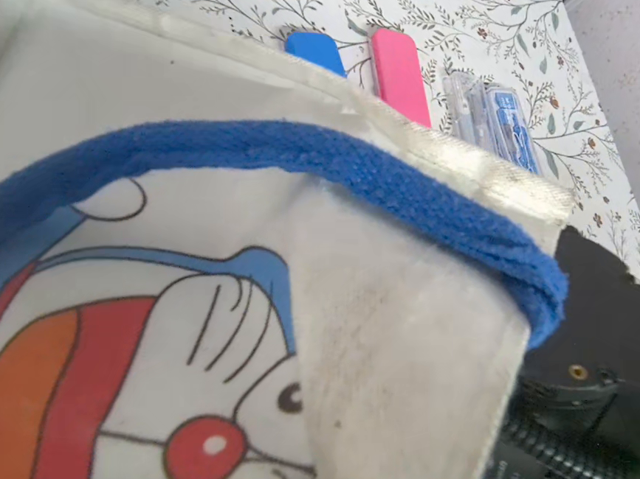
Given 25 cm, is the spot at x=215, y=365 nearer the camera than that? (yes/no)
yes
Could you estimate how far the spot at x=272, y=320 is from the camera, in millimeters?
146 mm
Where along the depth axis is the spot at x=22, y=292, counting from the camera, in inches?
5.8 in
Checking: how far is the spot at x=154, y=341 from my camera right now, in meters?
0.144 m
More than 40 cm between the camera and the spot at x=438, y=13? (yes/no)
yes
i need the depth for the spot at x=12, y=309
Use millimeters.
144 mm
